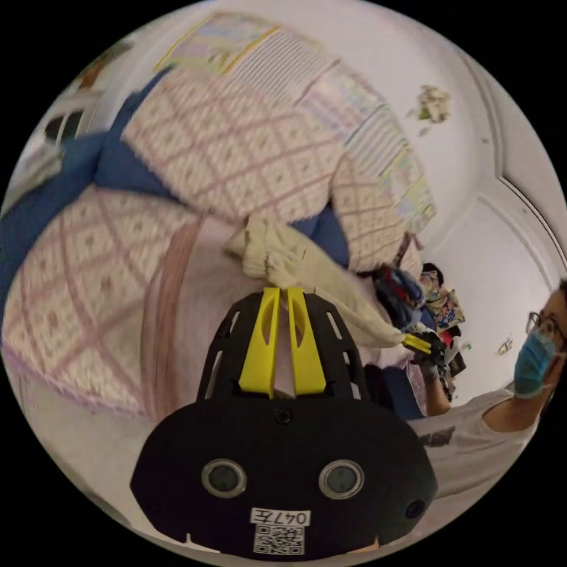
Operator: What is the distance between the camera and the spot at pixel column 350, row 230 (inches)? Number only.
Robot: 49.8
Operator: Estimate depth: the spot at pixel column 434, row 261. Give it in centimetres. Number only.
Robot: 296.0
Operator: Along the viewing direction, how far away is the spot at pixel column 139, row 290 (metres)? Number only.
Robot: 0.365
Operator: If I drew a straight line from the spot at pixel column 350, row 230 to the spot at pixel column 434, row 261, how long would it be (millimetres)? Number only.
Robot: 3446
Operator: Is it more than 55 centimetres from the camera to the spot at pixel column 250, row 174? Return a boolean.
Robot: True
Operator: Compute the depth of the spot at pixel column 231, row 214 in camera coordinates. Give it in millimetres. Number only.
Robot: 807
